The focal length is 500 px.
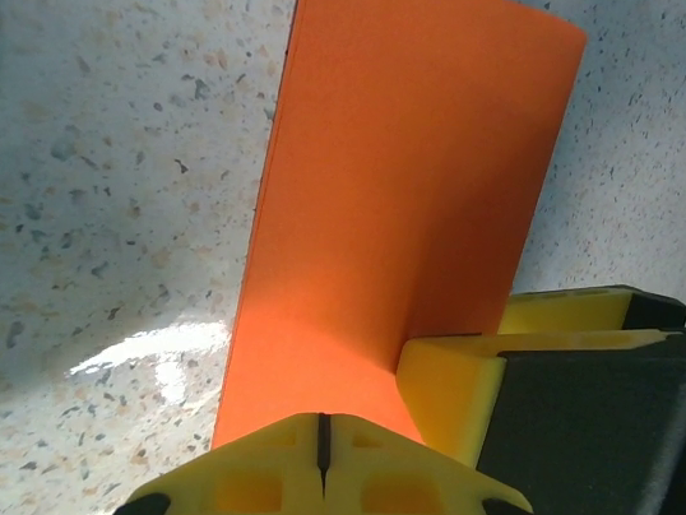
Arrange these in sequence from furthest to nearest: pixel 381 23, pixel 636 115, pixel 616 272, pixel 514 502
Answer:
pixel 616 272 → pixel 636 115 → pixel 381 23 → pixel 514 502

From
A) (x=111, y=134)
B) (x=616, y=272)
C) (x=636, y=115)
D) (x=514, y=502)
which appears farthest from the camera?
(x=616, y=272)

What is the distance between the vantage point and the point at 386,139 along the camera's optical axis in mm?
126

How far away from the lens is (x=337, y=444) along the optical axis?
76 millimetres

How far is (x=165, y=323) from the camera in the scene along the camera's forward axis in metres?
0.105

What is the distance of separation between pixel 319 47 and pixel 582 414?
96 mm

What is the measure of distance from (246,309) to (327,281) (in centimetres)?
2.2

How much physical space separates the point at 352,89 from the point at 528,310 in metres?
0.102

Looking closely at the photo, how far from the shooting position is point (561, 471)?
10.6 centimetres

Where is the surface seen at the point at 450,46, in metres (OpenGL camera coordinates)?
(0.027, 0.054, -0.128)

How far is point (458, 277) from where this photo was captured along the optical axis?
0.153 meters

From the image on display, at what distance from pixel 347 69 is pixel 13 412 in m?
0.099

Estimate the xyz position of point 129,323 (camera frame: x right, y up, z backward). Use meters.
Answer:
(-0.044, -0.014, -0.100)

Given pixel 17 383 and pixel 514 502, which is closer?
pixel 514 502

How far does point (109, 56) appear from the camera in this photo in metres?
0.082

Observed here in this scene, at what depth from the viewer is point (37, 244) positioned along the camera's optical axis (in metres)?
0.084

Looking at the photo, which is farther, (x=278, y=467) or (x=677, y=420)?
(x=677, y=420)

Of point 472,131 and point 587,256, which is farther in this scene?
point 587,256

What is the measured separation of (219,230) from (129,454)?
0.180 ft

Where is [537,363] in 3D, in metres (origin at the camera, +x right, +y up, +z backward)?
(0.041, -0.022, -0.106)

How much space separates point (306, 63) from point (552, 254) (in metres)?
0.158

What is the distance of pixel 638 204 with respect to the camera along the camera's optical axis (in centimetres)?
27.6

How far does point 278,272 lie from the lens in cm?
12.0
